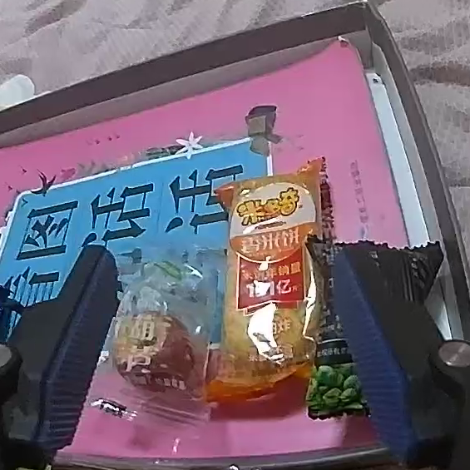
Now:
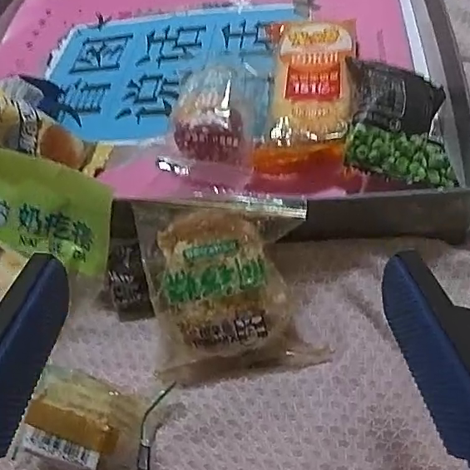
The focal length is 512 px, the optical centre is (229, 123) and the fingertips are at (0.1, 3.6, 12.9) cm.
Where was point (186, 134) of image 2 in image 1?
[127, 374]
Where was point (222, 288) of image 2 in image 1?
out of view
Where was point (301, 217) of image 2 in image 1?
out of view
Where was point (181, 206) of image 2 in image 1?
out of view
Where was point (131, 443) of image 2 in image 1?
out of view
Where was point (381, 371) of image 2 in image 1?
out of view
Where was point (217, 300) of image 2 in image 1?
out of view
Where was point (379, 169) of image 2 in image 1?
[357, 406]
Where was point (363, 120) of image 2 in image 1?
[327, 357]
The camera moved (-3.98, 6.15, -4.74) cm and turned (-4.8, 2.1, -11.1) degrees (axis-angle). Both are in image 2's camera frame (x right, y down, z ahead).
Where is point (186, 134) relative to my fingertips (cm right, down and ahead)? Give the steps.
Match in image 1: (127, 374)
Lens distortion: too large to triangulate
Estimated depth ≈ 21.6 cm
Right of the camera = (x − centre x) × depth / focal length = (186 − 229) × 21.6 / 512 = -1.8 cm
Down from the camera = (y − centre y) × depth / focal length = (134 − 123) × 21.6 / 512 = 0.5 cm
Offset = (right, down, depth) − fingertips = (-1.8, 0.5, 21.6) − (0.1, 3.6, 12.9) = (-1.9, -3.1, 8.7) cm
Between the fingers? no
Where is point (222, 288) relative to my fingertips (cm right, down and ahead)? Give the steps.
Match in image 1: out of view, so can't triangulate
Estimated depth ≈ 16.4 cm
Right of the camera ≈ -0.2 cm
Down from the camera ≈ 5.5 cm
Offset = (right, down, depth) − fingertips = (-0.2, 5.5, 16.4) − (0.1, 3.6, 12.9) = (-0.3, 1.9, 3.5) cm
Between the fingers? no
